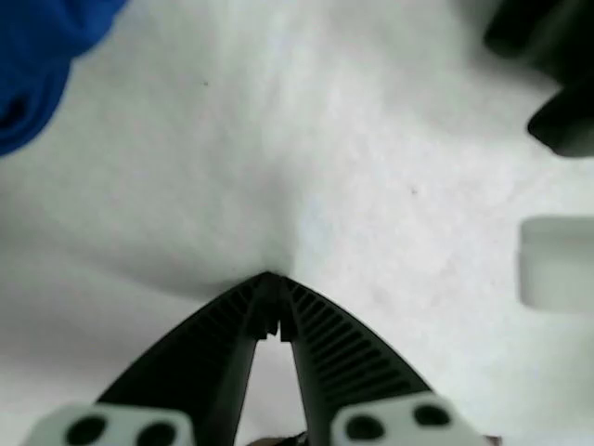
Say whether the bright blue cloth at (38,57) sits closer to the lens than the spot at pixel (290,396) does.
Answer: yes
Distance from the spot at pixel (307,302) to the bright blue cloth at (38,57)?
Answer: Best guess: 3.2in.
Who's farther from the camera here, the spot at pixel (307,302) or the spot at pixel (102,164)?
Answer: That would be the spot at pixel (307,302).
